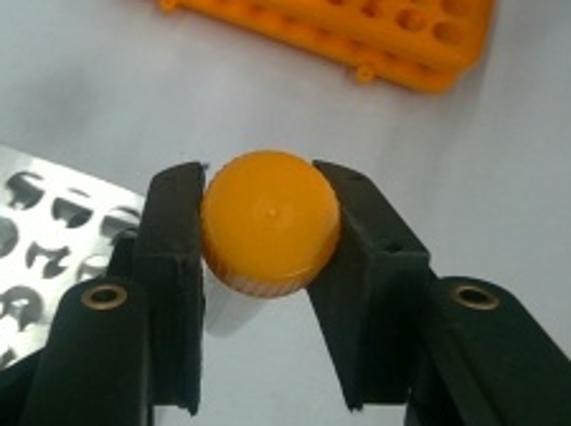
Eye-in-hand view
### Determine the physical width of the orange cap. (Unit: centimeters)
2.1

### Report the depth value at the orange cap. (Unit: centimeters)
8.8

